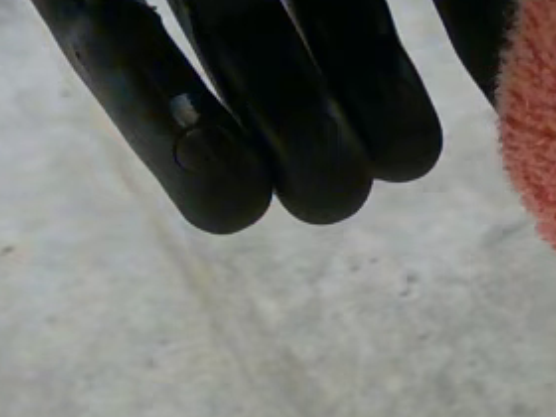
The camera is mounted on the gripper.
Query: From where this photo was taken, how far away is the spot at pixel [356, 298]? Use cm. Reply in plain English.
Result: I'd say 79.3 centimeters.
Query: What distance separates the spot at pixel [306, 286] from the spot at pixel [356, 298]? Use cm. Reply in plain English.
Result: Around 5.2 centimeters.
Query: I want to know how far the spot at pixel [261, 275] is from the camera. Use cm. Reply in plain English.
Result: 79.5 centimeters, roughly.
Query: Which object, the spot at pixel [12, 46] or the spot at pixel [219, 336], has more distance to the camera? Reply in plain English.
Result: My answer is the spot at pixel [12, 46].
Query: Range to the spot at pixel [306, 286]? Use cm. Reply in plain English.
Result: 79.4 centimeters, roughly.
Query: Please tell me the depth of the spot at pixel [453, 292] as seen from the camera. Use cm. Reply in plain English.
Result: Its depth is about 80.5 centimeters.
